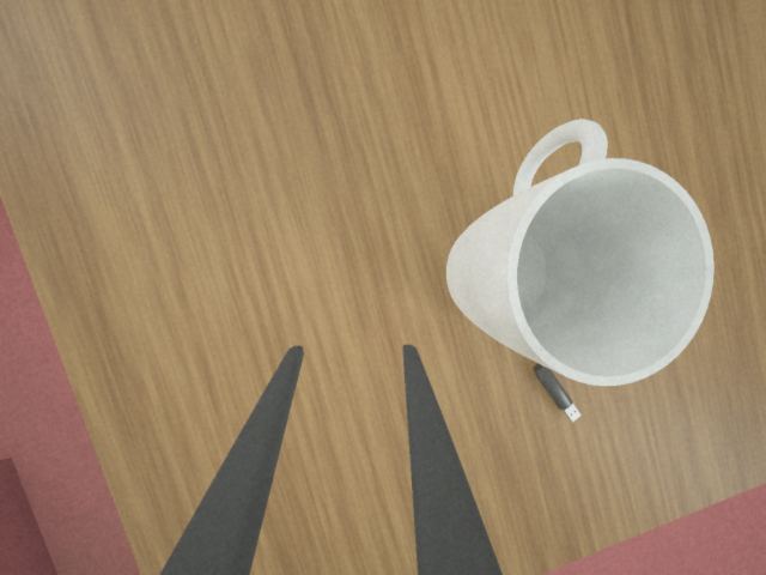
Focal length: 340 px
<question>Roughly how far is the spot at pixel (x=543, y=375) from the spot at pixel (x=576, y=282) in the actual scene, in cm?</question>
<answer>7.1 cm</answer>
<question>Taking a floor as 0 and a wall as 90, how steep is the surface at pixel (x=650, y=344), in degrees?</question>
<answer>90 degrees</answer>
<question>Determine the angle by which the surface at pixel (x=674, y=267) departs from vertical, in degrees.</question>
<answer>0 degrees</answer>
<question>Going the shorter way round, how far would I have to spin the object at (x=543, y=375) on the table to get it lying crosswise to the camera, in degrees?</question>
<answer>53 degrees</answer>
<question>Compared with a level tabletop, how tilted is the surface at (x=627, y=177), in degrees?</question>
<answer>90 degrees</answer>
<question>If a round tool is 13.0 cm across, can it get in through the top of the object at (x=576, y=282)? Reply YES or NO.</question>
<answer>NO</answer>
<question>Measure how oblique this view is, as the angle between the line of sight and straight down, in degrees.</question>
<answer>8 degrees</answer>
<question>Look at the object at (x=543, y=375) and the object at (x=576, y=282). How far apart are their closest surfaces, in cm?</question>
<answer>3.3 cm</answer>
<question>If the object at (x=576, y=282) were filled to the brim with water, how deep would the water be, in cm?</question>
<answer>10.3 cm</answer>
